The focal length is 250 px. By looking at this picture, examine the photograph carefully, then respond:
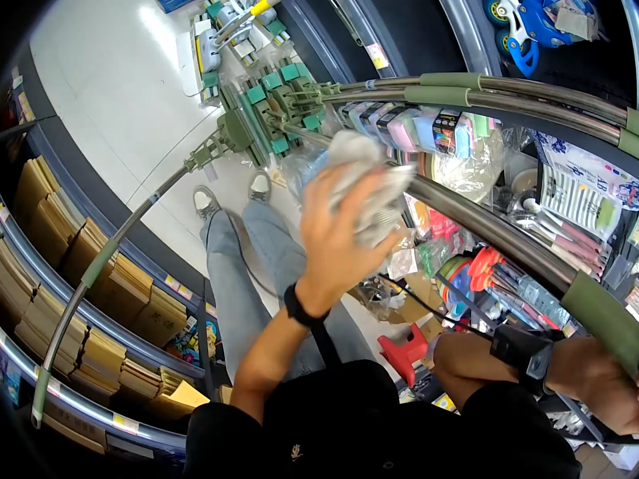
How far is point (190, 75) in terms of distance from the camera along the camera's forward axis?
68.8 cm

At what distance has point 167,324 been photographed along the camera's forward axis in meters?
0.880

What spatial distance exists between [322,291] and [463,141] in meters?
0.421

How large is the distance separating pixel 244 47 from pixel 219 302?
2.854ft

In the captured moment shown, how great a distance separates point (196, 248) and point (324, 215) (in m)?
0.992

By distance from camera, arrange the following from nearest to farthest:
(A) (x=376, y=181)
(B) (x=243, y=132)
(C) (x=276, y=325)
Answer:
(A) (x=376, y=181), (C) (x=276, y=325), (B) (x=243, y=132)

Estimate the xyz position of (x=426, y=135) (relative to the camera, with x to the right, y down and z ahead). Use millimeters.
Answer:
(235, -237, 478)

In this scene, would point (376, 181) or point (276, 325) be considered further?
point (276, 325)

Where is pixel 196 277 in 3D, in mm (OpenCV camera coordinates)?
(-588, 176, 1048)

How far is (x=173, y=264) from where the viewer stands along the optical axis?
100.4cm

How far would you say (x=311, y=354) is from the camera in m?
0.493

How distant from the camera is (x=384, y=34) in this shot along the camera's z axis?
0.424 m

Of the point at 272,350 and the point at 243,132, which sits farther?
the point at 243,132

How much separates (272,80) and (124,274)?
36.09 inches

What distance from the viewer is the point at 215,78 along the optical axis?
71.2 centimetres

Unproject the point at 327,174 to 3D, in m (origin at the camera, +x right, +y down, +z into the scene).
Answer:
(0.007, -0.063, 0.232)

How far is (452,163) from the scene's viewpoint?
458 mm

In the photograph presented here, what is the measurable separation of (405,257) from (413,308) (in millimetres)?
560

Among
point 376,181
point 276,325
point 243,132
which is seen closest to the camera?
point 376,181

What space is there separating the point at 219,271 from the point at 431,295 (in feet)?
4.993

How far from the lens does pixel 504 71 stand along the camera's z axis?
26.1 cm

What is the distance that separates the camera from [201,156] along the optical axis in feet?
2.203
